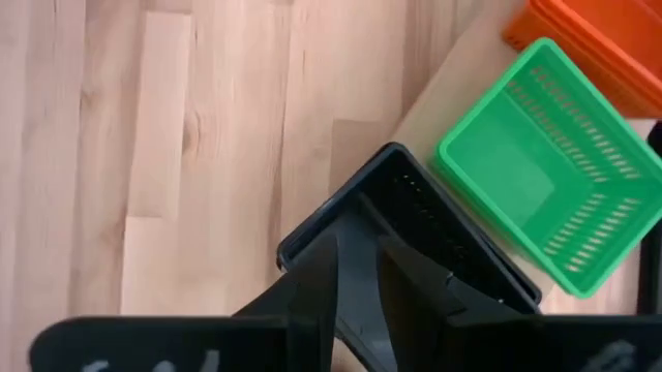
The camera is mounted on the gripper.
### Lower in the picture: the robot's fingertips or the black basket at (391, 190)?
The robot's fingertips.

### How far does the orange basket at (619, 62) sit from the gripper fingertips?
24.8 centimetres.

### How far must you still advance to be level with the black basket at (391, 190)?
14.0 centimetres.

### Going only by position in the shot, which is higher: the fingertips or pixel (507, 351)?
The fingertips.

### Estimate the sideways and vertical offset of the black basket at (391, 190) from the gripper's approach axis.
3.6 centimetres right and 3.5 centimetres down.

